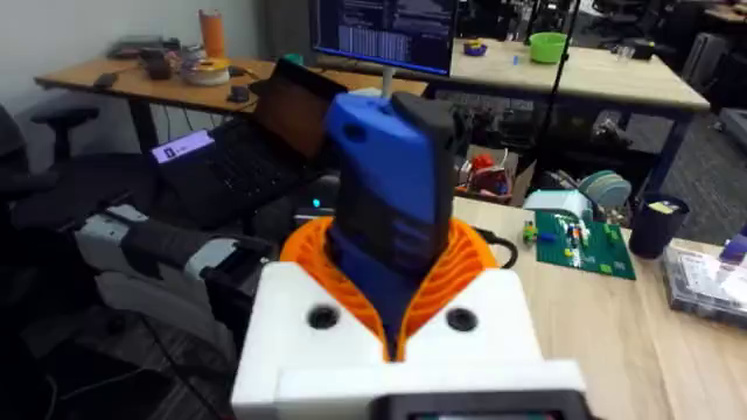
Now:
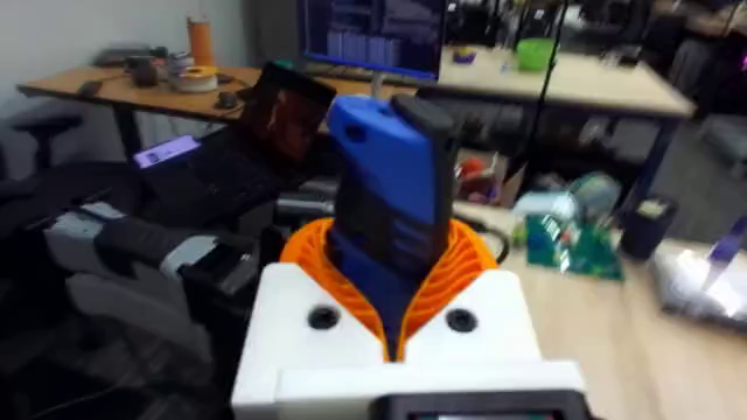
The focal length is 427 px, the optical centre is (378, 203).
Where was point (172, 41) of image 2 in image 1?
[184, 31]
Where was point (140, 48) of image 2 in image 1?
[153, 40]
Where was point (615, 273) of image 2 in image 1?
[625, 270]
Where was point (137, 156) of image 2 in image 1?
[154, 151]
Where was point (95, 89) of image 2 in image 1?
[110, 81]
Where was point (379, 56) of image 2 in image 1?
[391, 50]
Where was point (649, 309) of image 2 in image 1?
[658, 306]
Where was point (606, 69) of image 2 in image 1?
[619, 62]
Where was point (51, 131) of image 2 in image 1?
[70, 122]
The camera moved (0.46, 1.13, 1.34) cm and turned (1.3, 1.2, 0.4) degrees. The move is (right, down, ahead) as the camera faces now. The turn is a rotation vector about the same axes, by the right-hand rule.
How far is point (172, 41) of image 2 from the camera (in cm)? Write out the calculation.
Same point in image 1: (184, 31)
Lens distortion: small
Corrected for the turn = (184, 31) rotated by (-1.3, -1.2, -0.4) degrees = (174, 42)
Parallax in x = 174 − 172 = 2 px, too small to triangulate
Estimated depth ≈ 228.6 cm
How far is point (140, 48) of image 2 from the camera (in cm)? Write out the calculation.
Same point in image 1: (153, 40)
Lens distortion: small
Corrected for the turn = (153, 40) rotated by (-1.3, -1.2, -0.4) degrees = (142, 51)
Parallax in y = 51 − 48 = 3 px, too small to triangulate
Estimated depth ≈ 201.0 cm
